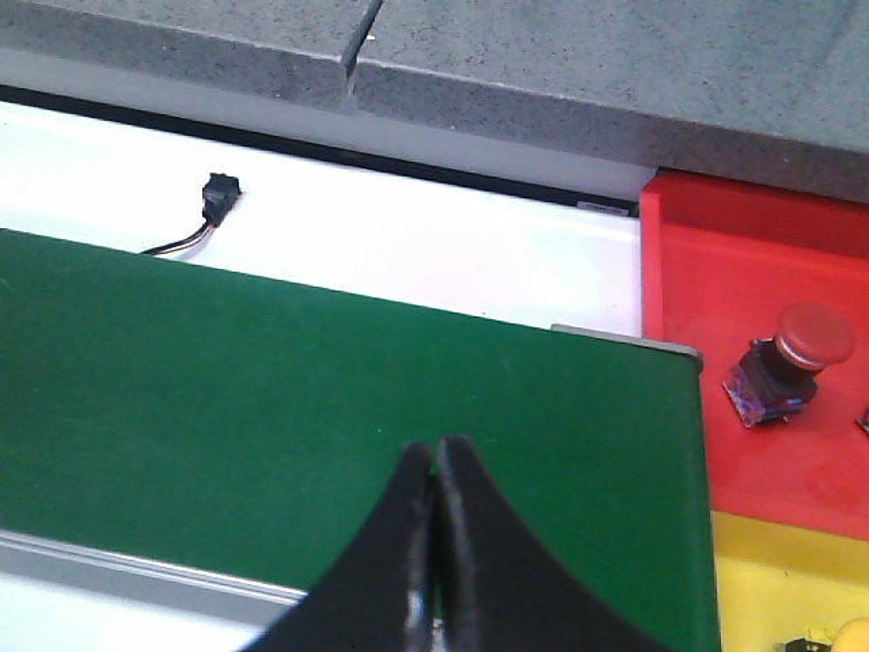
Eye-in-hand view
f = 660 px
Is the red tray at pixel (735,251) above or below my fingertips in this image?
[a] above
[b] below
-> [a]
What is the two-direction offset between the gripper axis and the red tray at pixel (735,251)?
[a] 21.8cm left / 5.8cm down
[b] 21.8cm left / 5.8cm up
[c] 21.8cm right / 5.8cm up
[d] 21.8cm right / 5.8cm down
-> [d]
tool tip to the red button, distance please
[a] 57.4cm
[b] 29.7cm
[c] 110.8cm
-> [b]
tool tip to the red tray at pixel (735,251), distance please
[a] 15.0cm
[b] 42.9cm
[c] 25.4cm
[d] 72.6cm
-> [b]
